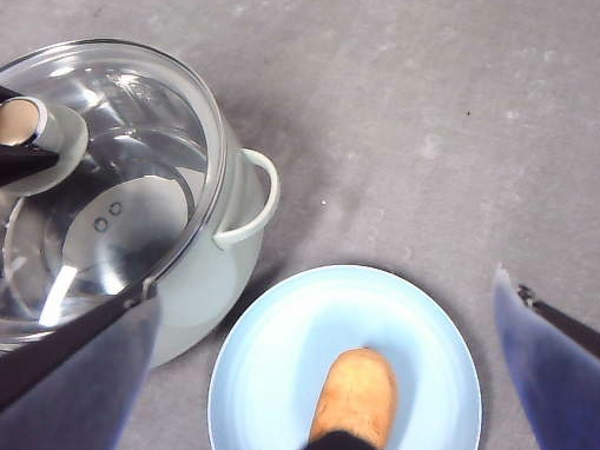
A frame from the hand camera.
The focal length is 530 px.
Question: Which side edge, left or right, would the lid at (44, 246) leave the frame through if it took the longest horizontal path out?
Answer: Right.

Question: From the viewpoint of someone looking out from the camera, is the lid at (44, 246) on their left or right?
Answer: Left.

